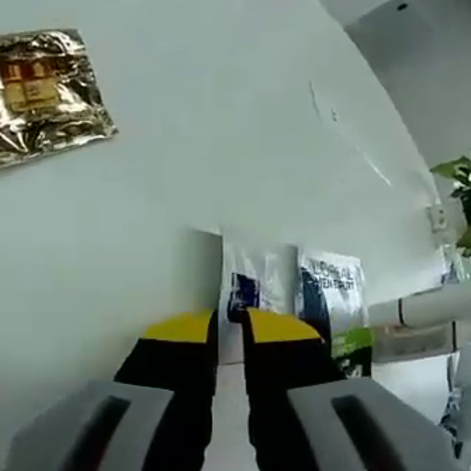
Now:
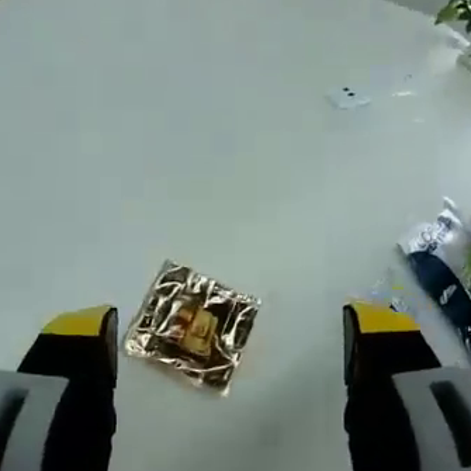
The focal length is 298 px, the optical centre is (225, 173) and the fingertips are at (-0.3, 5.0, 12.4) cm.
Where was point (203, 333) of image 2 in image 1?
[29, 94]
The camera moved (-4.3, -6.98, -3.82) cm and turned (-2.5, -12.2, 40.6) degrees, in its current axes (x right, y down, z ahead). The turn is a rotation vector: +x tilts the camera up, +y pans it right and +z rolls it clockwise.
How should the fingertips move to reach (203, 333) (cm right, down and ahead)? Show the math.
Match in image 1: (29, 94)
Lens distortion: too large to triangulate
Depth by eye ≈ 14.6 cm
Right of the camera ≈ -1.2 cm
Down from the camera ≈ 8.8 cm
From the fingertips = (right, down, depth) − fingertips = (-1.2, 8.8, 14.6) − (-0.3, 5.0, 12.4) = (-0.9, 3.8, 2.2) cm
Between the fingers? no
